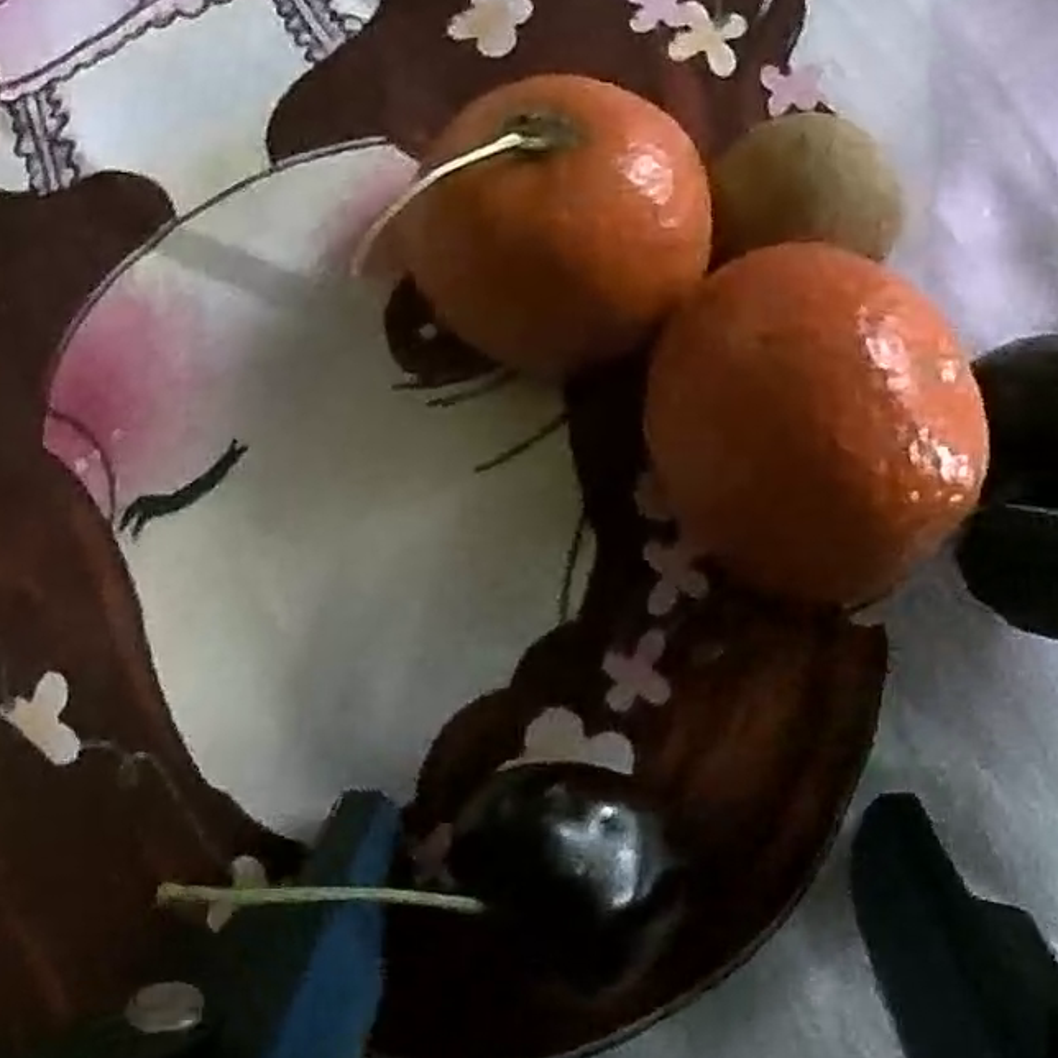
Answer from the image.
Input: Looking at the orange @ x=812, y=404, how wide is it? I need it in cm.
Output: 3.9 cm
